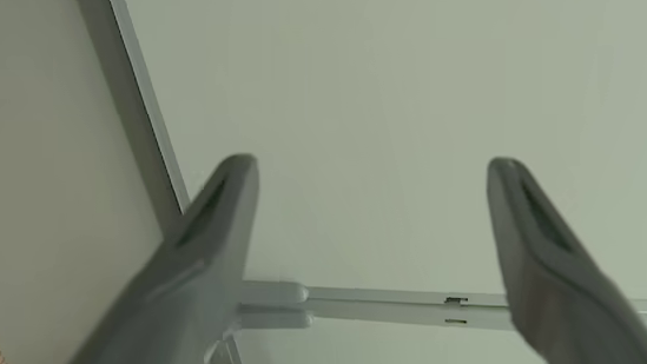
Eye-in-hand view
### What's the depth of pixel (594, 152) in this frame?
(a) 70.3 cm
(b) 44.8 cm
a

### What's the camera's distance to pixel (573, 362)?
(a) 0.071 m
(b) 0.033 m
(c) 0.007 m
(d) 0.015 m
a

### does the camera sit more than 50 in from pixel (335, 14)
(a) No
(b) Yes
a

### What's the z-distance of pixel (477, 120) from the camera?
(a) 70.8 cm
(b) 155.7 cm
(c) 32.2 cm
a

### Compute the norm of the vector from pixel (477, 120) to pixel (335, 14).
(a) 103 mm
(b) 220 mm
b

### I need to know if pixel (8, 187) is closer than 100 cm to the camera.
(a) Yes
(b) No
a

